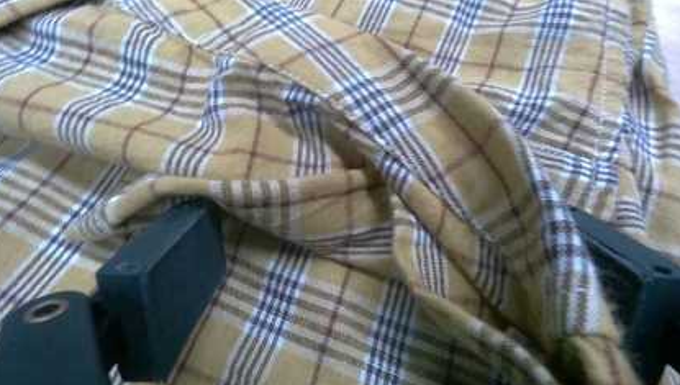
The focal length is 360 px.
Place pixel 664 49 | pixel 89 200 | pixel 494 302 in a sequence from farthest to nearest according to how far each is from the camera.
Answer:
pixel 664 49
pixel 89 200
pixel 494 302

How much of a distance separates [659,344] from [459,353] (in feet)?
0.131

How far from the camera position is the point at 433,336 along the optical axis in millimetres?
92

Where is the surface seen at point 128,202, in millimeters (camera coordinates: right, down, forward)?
(-54, 3, 90)

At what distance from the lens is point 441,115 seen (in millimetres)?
106

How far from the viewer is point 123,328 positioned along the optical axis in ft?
0.205

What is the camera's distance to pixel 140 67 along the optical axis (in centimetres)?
12.3

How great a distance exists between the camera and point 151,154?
0.097 meters

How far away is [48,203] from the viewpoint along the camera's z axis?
0.361 ft

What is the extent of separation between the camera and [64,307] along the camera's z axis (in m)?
0.059

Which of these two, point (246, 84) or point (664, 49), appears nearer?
point (246, 84)

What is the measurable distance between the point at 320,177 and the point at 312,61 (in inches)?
1.94

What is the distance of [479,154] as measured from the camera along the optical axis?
96mm

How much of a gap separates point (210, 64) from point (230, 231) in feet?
0.195

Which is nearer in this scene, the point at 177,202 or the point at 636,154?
the point at 177,202

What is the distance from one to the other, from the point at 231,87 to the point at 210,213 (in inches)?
1.88

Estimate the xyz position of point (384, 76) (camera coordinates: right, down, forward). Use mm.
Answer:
(15, -39, 118)

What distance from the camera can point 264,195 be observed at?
9.0cm

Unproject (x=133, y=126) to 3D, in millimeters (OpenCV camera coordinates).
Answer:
(-61, -19, 104)

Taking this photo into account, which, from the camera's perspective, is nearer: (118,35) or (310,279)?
(310,279)

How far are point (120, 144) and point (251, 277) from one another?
5.2cm

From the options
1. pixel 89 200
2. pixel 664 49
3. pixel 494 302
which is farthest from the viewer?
pixel 664 49
